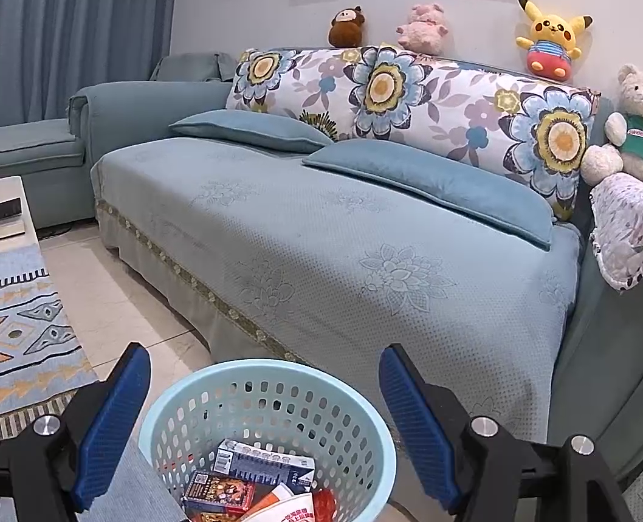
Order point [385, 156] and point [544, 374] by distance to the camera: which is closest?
point [544, 374]

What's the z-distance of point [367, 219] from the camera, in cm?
70.8

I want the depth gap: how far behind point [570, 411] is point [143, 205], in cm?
56.8

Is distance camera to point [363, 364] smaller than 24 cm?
No.

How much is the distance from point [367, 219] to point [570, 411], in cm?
48.9

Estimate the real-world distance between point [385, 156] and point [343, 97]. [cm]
36.1

